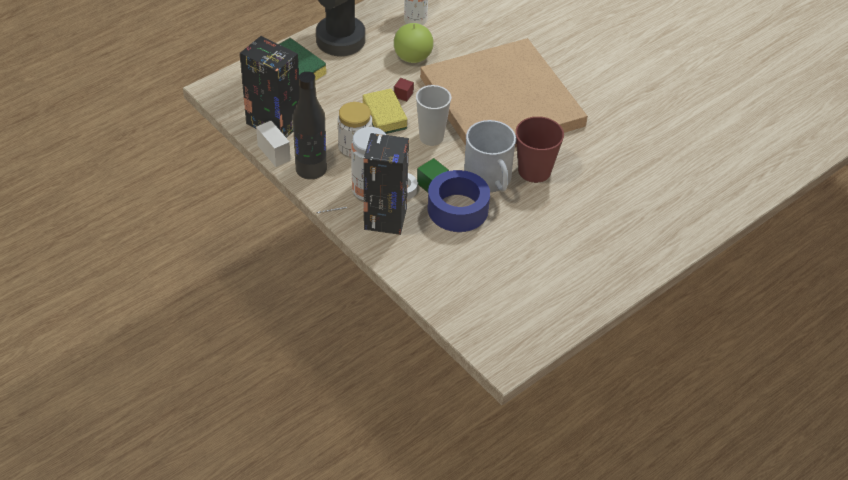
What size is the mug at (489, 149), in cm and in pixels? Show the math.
True size: about 11.9 cm
Edge pixels: (486, 180), (493, 120)
Apparent size = sqrt((493 - 486)^2 + (180 - 120)^2) = 60 px
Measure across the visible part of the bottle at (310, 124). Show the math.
True size: about 6.0 cm
Edge pixels: (293, 126), (325, 124)
Apparent size = sqrt((325 - 293)^2 + (126 - 124)^2) = 32 px
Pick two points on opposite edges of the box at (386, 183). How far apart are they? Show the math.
True size: about 7.7 cm
Edge pixels: (364, 183), (407, 184)
Apparent size = sqrt((407 - 364)^2 + (184 - 183)^2) = 43 px
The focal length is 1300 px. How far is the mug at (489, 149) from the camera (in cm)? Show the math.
Depth = focal length * true size / apparent size = 1300 * 11.9 / 60 = 257.8 cm
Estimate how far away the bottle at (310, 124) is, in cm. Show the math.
Depth = focal length * true size / apparent size = 1300 * 6.0 / 32 = 243.8 cm
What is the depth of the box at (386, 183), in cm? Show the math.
Depth = focal length * true size / apparent size = 1300 * 7.7 / 43 = 232.8 cm
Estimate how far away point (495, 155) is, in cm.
239.6
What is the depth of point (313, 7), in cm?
402.6
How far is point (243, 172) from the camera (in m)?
3.542
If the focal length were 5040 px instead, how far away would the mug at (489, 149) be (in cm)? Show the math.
Depth = focal length * true size / apparent size = 5040 * 11.9 / 60 = 999.6 cm
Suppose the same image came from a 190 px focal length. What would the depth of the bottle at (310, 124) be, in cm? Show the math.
Depth = focal length * true size / apparent size = 190 * 6.0 / 32 = 35.6 cm
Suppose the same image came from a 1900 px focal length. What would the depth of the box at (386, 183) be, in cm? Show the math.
Depth = focal length * true size / apparent size = 1900 * 7.7 / 43 = 340.2 cm
